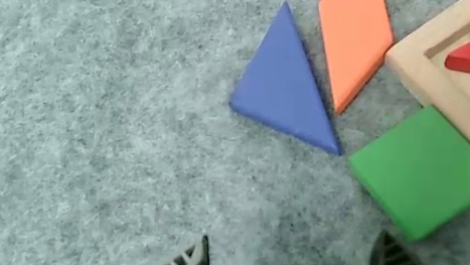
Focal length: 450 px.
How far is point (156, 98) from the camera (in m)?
0.192
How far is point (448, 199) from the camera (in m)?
0.146
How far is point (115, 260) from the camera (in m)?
0.172
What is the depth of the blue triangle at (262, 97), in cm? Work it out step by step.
Actual size ≈ 3.4 cm
Opposite edges: (231, 109), (315, 77)
Size in pixels = √((315 - 231)² + (109 - 77)²) = 90 px
Depth = focal length · actual size / size in pixels = 450 · 3.4 / 90 = 17.0 cm
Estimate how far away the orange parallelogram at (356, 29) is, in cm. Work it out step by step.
Actual size ≈ 2.6 cm
Opposite edges: (322, 35), (390, 25)
Size in pixels = √((390 - 322)² + (35 - 25)²) = 69 px
Depth = focal length · actual size / size in pixels = 450 · 2.6 / 69 = 17.0 cm
